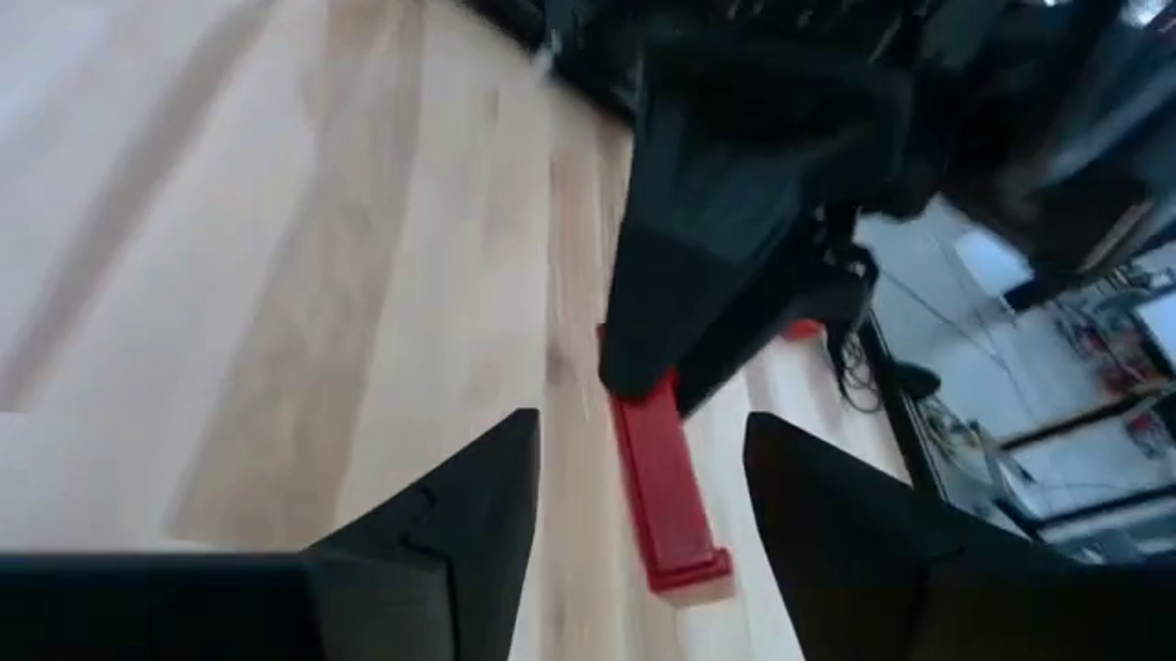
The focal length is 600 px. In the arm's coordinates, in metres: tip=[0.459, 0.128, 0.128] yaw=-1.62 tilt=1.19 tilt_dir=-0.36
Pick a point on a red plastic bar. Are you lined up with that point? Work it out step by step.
Red plastic bar: pixel (684, 559)
Spot straight below the gripper: (358, 617)
Offset right in the image ≈ 0.016 m
Offset up in the image ≈ -0.016 m (measured in the arm's xy plane; from this camera angle, the point appears above the landing spot)
Image right, in the arm's axes = (cos(yaw), sin(yaw)) = (cos(-1.62), sin(-1.62)) = (-0.049, -0.999)
Image up, in the arm's axes = (-sin(yaw), cos(yaw)) = (0.999, -0.049)
Move = offset right · image right + offset up · image up = 0.016 · (-0.049, -0.999) + (-0.016) · (0.999, -0.049) = (-0.017, -0.015) m
Goal = tip + move = (0.459, 0.128) + (-0.017, -0.015) = (0.442, 0.113) m
Distance to move = √((-0.017)² + (-0.015)²) = 0.023 m
Lined up (within 0.02 m)? 0.023 ≥ 0.02, so no
